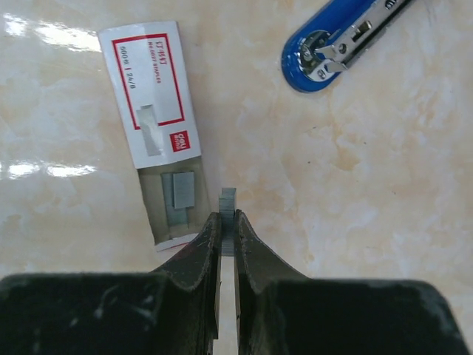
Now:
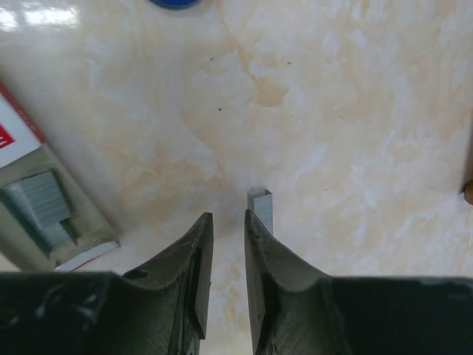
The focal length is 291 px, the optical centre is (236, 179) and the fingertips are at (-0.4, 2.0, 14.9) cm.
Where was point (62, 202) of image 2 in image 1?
[192, 194]
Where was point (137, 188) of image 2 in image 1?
[236, 200]
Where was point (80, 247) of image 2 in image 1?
[189, 230]
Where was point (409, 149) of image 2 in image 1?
[445, 236]
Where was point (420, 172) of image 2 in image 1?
[451, 259]
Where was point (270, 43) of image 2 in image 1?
[356, 126]
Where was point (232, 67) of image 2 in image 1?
[326, 136]
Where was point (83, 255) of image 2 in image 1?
[186, 237]
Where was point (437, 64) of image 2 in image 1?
out of view
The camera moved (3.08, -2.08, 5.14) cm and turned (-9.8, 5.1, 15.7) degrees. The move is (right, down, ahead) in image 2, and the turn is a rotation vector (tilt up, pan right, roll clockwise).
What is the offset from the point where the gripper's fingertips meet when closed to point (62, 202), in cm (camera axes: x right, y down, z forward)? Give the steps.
Same point in image 1: (192, 194)
Lens distortion: small
Without the rotation = (192, 194) rotated by (9.8, -5.1, -15.7) degrees = (164, 160)
Disparity in x = 164 − 62 = 102 px
Pixels from centre = 164 − 236 = -72 px
Depth = (focal length × move right − pixels from centre × move ahead) / disparity = (291 × 3.08 − (-72) × 5.14) / 102 = (896.28 − (-370.08)) / 102 = 1266.36 / 102 = 12.4 cm
Right of the camera = (x − centre x) × depth / focal length = (62 − 236) × 12.4 / 291 = -7.4 cm
Down from the camera = (y − centre y) × depth / focal length = (202 − 179) × 12.4 / 291 = 1.0 cm
From the fingertips = (right, down, depth) − fingertips = (-7.4, 1.0, 12.4) − (-0.4, 2.0, 14.9) = (-7.0, -1.0, -2.5) cm
Is that point where the fingertips would close? no
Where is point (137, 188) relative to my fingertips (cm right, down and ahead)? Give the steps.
Same point in image 1: (236, 200)
Lens distortion: small
Without the rotation = (236, 200) rotated by (9.8, -5.1, -15.7) degrees = (209, 153)
Disparity in x = 209 − 137 = 72 px
Pixels from centre = 209 − 236 = -27 px
Depth = (focal length × move right − pixels from centre × move ahead) / disparity = (291 × 3.08 − (-27) × 5.14) / 72 = (896.28 − (-138.78)) / 72 = 1035.06 / 72 = 14.4 cm
Right of the camera = (x − centre x) × depth / focal length = (137 − 236) × 14.4 / 291 = -4.9 cm
Down from the camera = (y − centre y) × depth / focal length = (188 − 179) × 14.4 / 291 = 0.4 cm
From the fingertips = (right, down, depth) − fingertips = (-4.9, 0.4, 14.4) − (-0.4, 2.0, 14.9) = (-4.5, -1.6, -0.5) cm
Is that point where the fingertips would close? maybe
